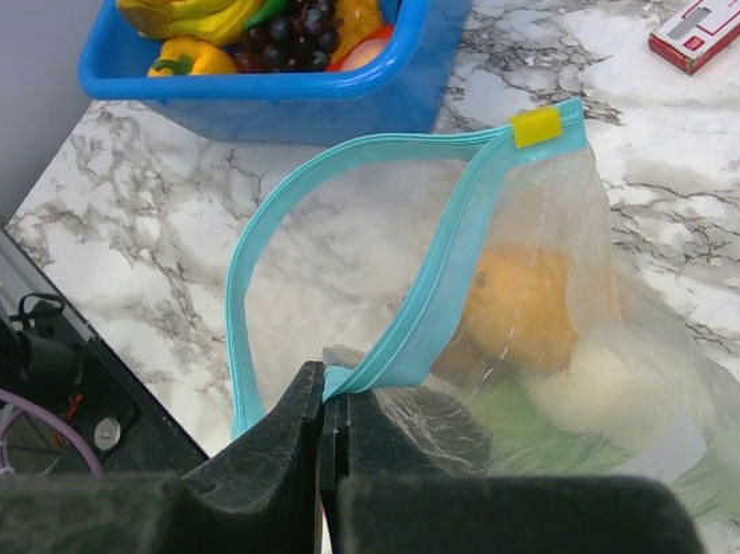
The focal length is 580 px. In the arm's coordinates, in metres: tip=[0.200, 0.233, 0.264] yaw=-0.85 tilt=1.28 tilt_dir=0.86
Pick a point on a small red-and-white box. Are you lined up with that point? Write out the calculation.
Small red-and-white box: pixel (714, 23)
Going straight down, the gripper lands at: (516, 463)
Offset right in the picture ≈ 0.162 m
Offset up in the picture ≈ 0.268 m
Picture right, in the arm's axes = (cos(yaw), sin(yaw)) = (cos(-0.85), sin(-0.85)) = (0.660, -0.751)
Picture up, in the arm's axes = (-sin(yaw), cos(yaw)) = (0.751, 0.660)
Move = offset right × picture right + offset up × picture up = 0.162 × (0.660, -0.751) + 0.268 × (0.751, 0.660) = (0.308, 0.055) m
New position = tip + move = (0.200, 0.233) + (0.308, 0.055) = (0.508, 0.288) m
Distance to move = √(0.308² + 0.055²) = 0.313 m
Lined up (within 0.02 m)? 0.313 ≥ 0.02, so no
